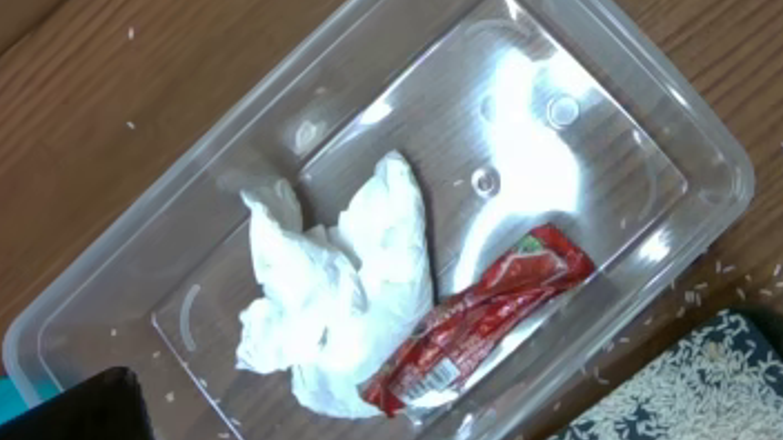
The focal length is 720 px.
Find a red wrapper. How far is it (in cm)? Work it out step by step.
Pixel: (543, 267)
Edge pixels: (376, 405), (570, 242)
Size in the image = √((570 − 376)² + (405 − 242)²) = 253 px
Real size ≈ 13.0 cm
Depth = focal length × real size / size in the image = 720 × 13.0 / 253 = 37.0 cm
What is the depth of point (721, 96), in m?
0.411
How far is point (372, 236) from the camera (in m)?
0.392
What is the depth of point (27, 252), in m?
0.448
